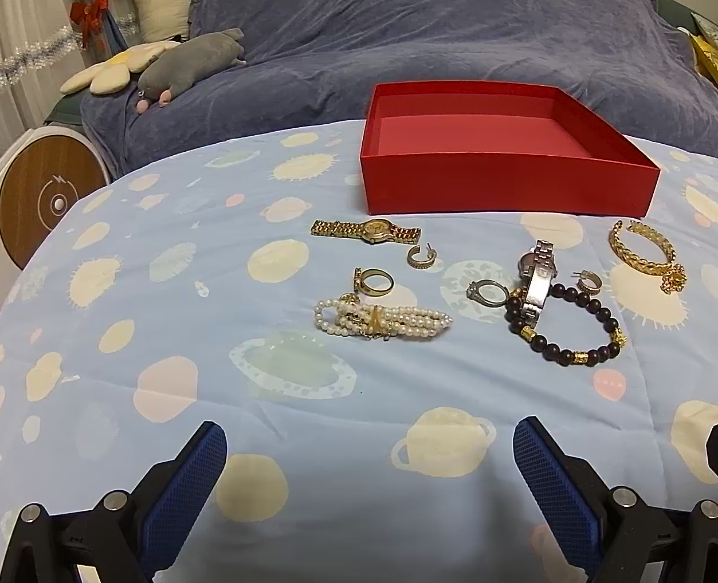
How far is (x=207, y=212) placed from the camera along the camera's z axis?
0.313 m

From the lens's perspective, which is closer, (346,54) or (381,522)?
(381,522)

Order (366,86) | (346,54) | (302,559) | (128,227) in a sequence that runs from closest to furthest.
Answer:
1. (302,559)
2. (128,227)
3. (366,86)
4. (346,54)

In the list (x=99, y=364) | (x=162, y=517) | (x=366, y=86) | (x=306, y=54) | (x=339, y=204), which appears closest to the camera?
(x=162, y=517)

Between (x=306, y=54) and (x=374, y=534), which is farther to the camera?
(x=306, y=54)

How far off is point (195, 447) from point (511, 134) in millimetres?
412

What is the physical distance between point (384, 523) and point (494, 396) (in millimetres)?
75

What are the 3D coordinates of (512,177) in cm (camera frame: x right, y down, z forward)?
(10.7, -8.3, 22.6)

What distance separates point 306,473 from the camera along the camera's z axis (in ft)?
0.448

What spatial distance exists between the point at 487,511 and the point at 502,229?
18.5 centimetres

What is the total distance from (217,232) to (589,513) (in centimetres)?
30.4

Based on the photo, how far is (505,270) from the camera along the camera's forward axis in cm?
20.5

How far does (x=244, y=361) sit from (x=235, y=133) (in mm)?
896

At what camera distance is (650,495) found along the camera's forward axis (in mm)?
96

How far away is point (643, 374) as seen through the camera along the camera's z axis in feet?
0.457

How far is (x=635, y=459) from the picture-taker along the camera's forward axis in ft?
0.363

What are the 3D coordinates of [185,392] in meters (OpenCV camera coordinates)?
(-0.097, 0.053, 0.174)

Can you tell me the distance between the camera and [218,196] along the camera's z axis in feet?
1.090

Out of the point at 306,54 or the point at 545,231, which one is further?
the point at 306,54

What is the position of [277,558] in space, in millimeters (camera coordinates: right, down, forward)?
(-34, 105, 110)

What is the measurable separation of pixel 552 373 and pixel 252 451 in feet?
0.486

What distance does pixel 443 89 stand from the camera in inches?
15.22

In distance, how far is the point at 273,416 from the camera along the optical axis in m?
0.158
